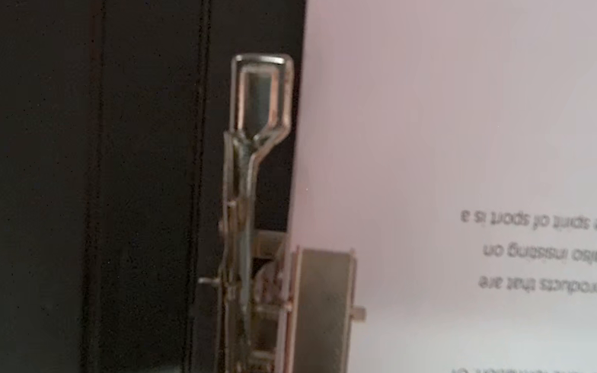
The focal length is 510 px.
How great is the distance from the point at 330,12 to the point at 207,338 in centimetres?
6.7

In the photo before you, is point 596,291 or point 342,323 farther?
point 596,291

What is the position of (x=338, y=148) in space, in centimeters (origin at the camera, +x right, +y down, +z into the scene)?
(0.8, -0.7, 10.4)

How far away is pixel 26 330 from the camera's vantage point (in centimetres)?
10.1

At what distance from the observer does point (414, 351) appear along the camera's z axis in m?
0.113

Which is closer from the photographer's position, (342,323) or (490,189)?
(342,323)

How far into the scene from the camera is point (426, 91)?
0.344ft

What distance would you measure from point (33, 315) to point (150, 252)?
1.01 inches

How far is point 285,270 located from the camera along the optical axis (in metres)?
0.104

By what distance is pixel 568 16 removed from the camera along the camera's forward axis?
0.106 m

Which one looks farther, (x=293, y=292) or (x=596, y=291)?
(x=596, y=291)

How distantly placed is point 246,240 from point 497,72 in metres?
0.061

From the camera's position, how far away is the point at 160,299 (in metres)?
0.104

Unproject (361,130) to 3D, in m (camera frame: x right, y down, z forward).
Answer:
(0.013, -0.011, 0.104)

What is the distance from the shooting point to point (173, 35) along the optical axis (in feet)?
0.316

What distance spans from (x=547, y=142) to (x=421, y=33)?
0.035 meters

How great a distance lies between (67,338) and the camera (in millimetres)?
103
